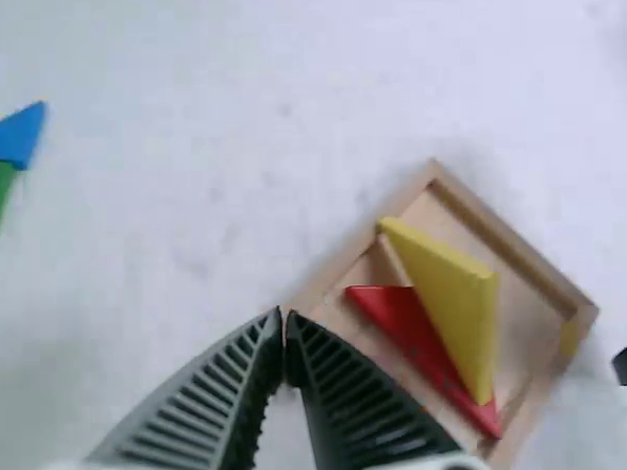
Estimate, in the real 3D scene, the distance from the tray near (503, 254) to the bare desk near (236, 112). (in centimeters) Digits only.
16
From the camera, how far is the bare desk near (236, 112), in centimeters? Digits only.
25
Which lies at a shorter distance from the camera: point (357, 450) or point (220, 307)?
point (357, 450)
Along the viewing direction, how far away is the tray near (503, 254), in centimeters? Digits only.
25
